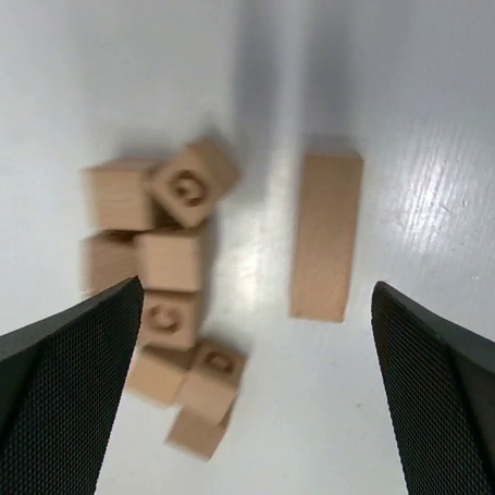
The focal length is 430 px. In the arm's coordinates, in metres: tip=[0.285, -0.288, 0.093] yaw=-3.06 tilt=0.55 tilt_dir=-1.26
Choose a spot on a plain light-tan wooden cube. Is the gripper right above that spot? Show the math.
Plain light-tan wooden cube: pixel (209, 392)
Going straight down, the gripper lands at: (284, 216)
Offset right in the image: about -0.038 m
Offset up in the image: about -0.097 m
Image right, in the arm's axes = (cos(yaw), sin(yaw)) = (cos(-3.06), sin(-3.06)) = (-0.997, -0.082)
Image up, in the arm's axes = (-sin(yaw), cos(yaw)) = (0.082, -0.997)
Move = offset right * image right + offset up * image up = -0.038 * (-0.997, -0.082) + (-0.097) * (0.082, -0.997) = (0.030, 0.100) m
Goal = tip + move = (0.285, -0.288) + (0.030, 0.100) = (0.315, -0.188) m
Length of the move = sqrt(0.030^2 + 0.100^2) = 0.104 m
Lined up (within 0.02 m)? 0.104 >= 0.02, so no
